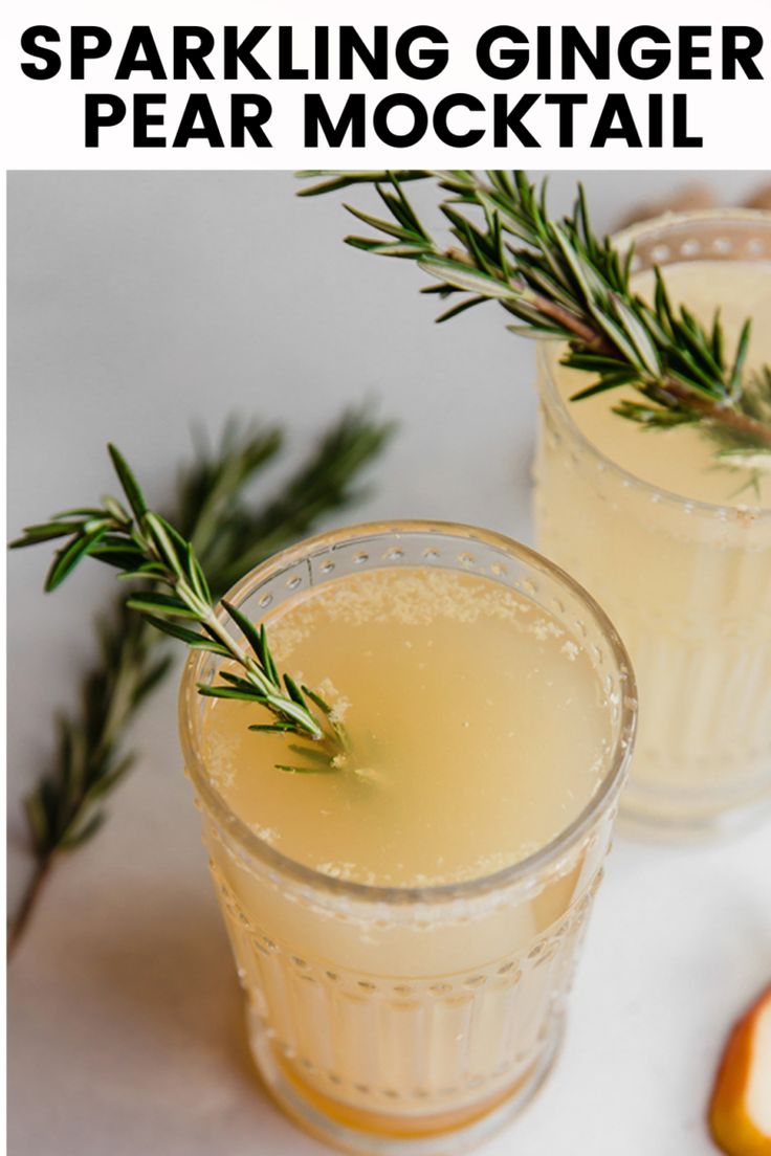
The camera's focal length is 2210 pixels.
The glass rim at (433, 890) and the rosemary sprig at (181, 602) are 6.9 cm apart.
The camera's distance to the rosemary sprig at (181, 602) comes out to 39.7 cm.
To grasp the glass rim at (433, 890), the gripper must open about 8.2 cm.
